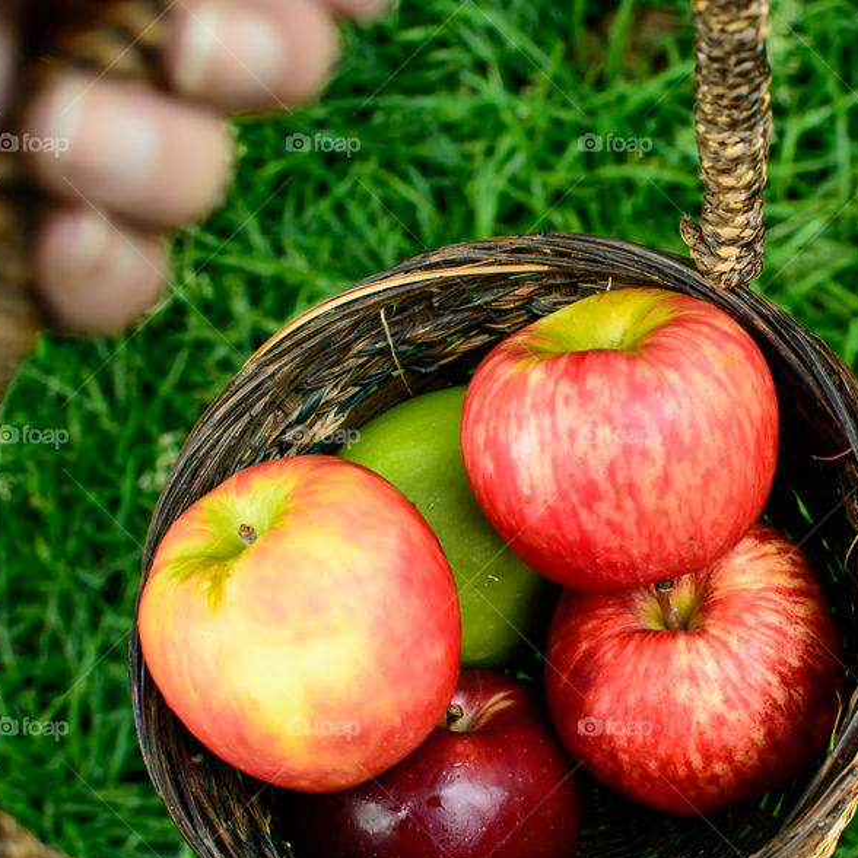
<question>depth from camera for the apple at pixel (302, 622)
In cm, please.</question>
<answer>28.7</answer>
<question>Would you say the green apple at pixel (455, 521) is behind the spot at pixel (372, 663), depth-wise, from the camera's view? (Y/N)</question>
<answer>Y</answer>
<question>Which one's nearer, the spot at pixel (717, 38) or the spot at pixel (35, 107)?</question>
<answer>spot at pixel (35, 107)</answer>
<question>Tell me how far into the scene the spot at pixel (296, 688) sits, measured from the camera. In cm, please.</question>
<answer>28.7</answer>
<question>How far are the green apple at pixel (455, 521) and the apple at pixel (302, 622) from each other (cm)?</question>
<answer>7.5</answer>
